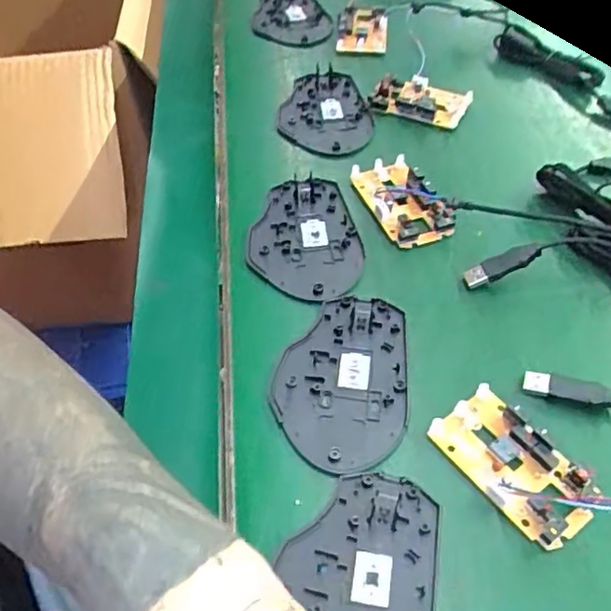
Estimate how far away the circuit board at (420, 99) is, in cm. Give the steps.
Opposite edges: (374, 86), (467, 110)
Actual size ≈ 7.9 cm
Apparent size = √((467 − 374)² + (110 − 86)²) = 96 px
Focal length ≈ 620 px
Depth = focal length × actual size / apparent size = 620 × 7.9 / 96 = 51.0 cm
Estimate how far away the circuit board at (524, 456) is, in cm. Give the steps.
Opposite edges: (456, 403), (582, 529)
Actual size ≈ 8.7 cm
Apparent size = √((582 − 456)² + (529 − 403)²) = 178 px
Depth = focal length × actual size / apparent size = 620 × 8.7 / 178 = 30.3 cm
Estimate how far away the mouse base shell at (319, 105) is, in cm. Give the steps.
Opposite edges: (276, 122), (374, 121)
Actual size ≈ 8.0 cm
Apparent size = √((374 − 276)² + (122 − 121)²) = 98 px
Depth = focal length × actual size / apparent size = 620 × 8.0 / 98 = 50.6 cm
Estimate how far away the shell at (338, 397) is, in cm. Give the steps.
Opposite edges: (340, 297), (340, 476)
Actual size ≈ 9.8 cm
Apparent size = 476 − 297 = 179 px
Depth = focal length × actual size / apparent size = 620 × 9.8 / 179 = 33.9 cm
